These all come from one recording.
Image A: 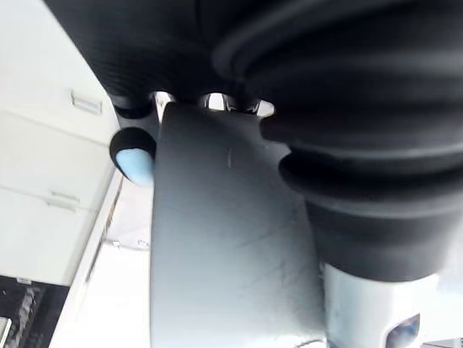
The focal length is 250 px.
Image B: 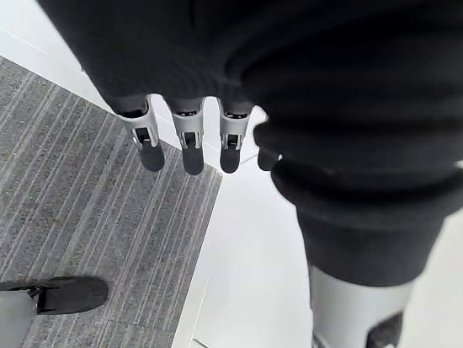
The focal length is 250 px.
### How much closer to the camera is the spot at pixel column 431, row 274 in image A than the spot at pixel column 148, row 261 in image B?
20.5 inches.

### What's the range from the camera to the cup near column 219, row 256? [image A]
3.0 inches.

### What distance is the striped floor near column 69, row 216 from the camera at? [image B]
20.4 inches.

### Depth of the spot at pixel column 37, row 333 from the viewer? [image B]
18.2 inches.

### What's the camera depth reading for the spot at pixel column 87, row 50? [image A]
3.0 inches.

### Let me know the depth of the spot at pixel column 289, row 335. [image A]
3.0 inches.

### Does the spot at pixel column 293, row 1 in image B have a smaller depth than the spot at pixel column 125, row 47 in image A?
Yes.

